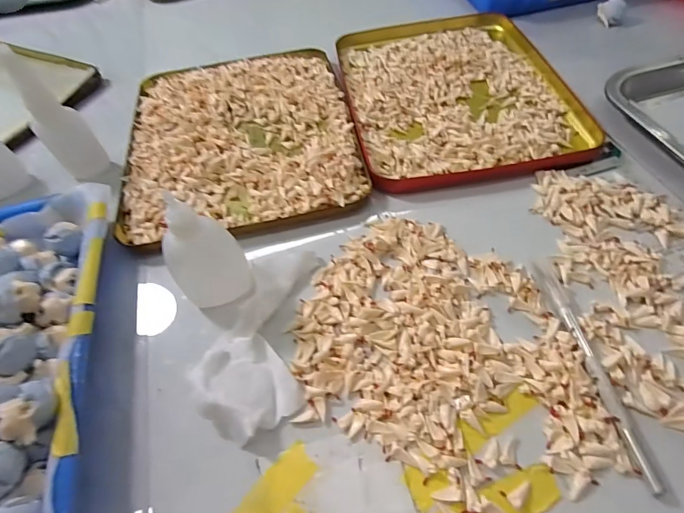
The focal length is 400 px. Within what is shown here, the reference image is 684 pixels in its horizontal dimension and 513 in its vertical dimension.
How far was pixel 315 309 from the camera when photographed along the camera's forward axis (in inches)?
10.53

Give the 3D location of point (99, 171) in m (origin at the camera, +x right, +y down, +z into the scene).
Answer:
(-0.216, -0.076, 0.369)

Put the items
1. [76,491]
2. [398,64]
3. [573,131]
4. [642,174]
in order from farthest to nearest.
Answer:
[398,64] > [573,131] > [642,174] > [76,491]

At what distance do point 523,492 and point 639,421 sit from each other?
79 mm

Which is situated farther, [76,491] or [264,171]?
[264,171]

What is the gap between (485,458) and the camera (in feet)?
0.682

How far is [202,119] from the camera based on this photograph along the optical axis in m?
0.390

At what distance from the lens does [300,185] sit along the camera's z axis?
1.070ft

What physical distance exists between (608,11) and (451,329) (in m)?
0.437

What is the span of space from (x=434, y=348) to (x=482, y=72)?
30.7 centimetres

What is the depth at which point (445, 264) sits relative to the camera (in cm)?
28.0

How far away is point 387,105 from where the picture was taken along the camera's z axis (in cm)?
38.1

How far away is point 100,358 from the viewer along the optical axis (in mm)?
243

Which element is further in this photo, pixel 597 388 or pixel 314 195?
pixel 314 195

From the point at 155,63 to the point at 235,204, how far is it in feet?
0.975

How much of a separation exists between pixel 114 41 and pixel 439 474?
1.957 feet

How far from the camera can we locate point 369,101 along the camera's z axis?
38.3 centimetres

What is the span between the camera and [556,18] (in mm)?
482

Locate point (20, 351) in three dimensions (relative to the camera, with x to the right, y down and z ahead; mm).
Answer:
(-180, 53, 233)

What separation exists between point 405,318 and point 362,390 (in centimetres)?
5.3

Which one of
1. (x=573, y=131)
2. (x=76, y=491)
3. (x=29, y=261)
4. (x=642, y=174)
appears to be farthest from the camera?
(x=573, y=131)

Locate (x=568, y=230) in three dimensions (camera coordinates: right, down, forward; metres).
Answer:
(0.166, -0.019, 0.288)

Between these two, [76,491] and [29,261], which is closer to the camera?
[76,491]
